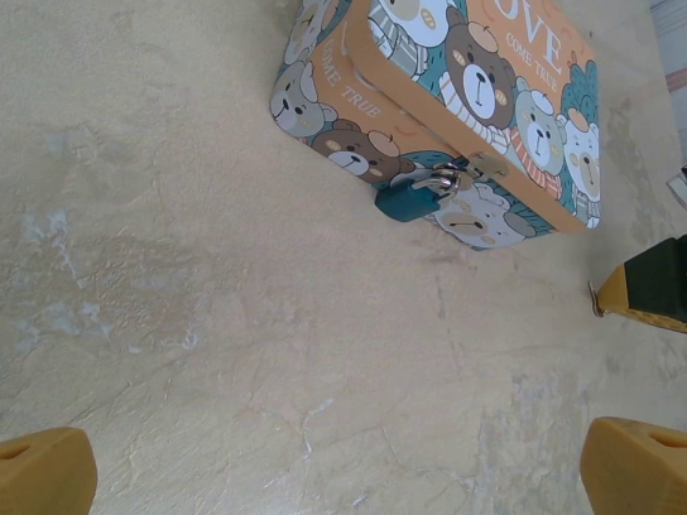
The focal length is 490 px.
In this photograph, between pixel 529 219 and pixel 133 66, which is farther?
pixel 529 219

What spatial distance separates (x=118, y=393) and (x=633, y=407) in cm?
41.5

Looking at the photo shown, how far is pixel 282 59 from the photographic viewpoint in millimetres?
245

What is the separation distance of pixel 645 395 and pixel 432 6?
0.40 metres

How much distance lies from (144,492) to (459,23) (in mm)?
225

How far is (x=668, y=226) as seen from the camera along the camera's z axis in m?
0.56

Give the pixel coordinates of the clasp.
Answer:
[466, 173]

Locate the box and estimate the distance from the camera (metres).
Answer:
[460,91], 0.206 metres

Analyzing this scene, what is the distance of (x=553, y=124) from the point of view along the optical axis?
0.26m

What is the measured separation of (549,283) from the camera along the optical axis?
36.8cm

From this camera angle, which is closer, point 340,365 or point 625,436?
point 625,436

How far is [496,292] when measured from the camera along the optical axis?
1.059ft

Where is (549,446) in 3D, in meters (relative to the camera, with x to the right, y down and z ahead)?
(0.137, 0.125, 0.327)

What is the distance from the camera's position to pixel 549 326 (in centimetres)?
35.6

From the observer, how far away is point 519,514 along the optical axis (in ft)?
0.96

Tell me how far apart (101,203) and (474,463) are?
0.23 meters

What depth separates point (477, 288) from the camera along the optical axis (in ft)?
1.02

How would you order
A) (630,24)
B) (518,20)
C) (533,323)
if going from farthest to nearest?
(630,24) → (533,323) → (518,20)

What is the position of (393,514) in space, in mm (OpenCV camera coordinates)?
(24, 123, 233)

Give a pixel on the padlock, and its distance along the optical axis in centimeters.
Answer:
(416, 196), 25.3 centimeters
